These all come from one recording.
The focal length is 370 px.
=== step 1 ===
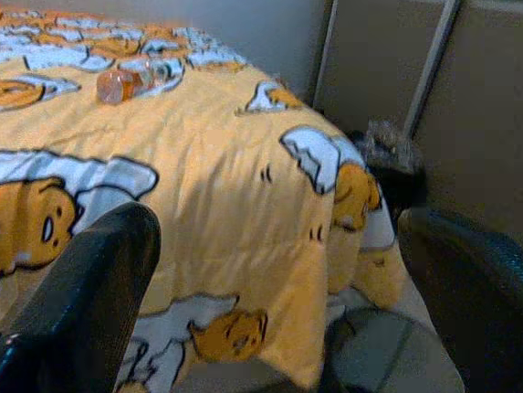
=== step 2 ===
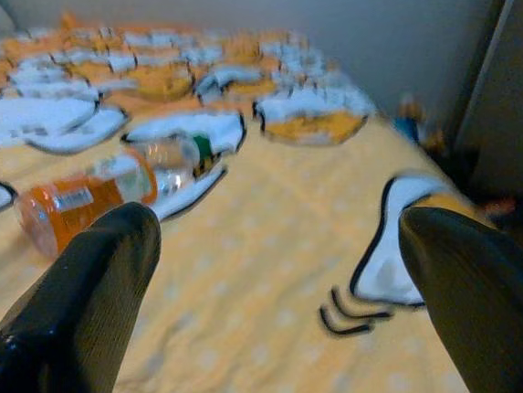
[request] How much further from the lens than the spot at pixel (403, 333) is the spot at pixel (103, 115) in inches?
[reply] ~9.8 in.
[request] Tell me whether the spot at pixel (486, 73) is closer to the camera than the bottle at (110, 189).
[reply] No.
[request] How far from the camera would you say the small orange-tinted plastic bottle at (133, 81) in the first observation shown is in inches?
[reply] ~23.4 in.
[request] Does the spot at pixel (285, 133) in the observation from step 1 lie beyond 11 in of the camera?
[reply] Yes.
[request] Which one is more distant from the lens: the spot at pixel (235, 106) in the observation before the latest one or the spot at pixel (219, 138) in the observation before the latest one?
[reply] The spot at pixel (235, 106) in the observation before the latest one.
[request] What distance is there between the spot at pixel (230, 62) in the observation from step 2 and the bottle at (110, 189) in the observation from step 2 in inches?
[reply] ~22.0 in.
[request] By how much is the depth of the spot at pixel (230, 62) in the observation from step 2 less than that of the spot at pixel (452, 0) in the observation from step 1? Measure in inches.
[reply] 13.2 in.
